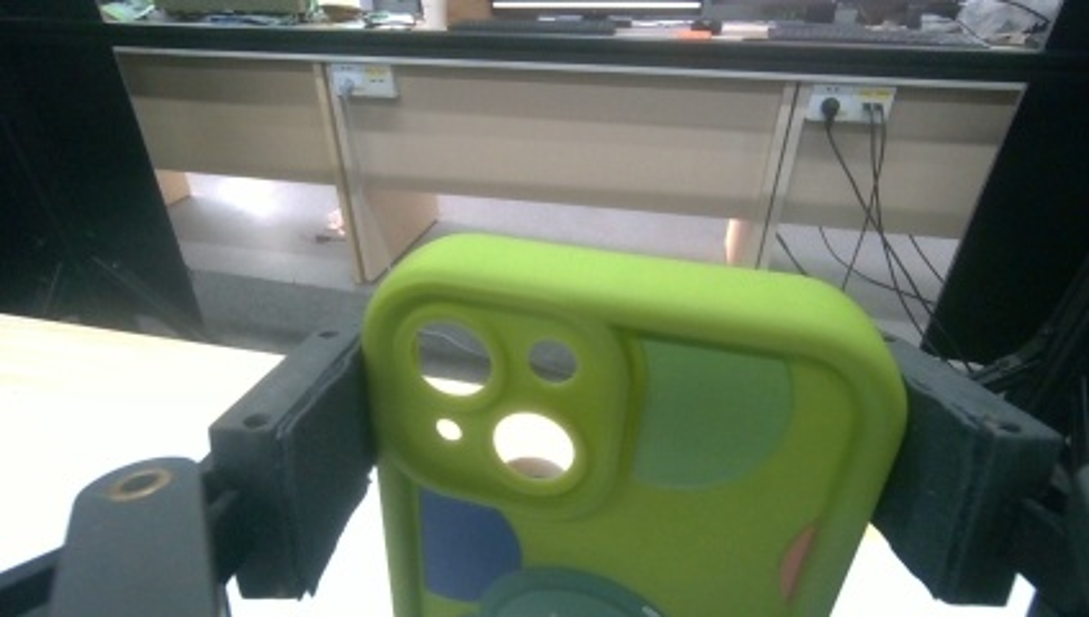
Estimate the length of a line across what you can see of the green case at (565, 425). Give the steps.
Physical size ~ 7.7 cm
Endpoints: (376, 425), (902, 425)
Size in the image = 902 - 376 = 526 px
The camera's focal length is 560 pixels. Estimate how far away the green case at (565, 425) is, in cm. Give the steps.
Depth = focal length * physical size / size in the image = 560 * 7.7 / 526 = 8.2 cm
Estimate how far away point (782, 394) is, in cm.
7.6
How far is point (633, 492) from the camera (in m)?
0.09
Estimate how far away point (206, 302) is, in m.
1.73
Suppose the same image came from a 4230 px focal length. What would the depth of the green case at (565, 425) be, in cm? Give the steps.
Depth = focal length * physical size / size in the image = 4230 * 7.7 / 526 = 61.9 cm
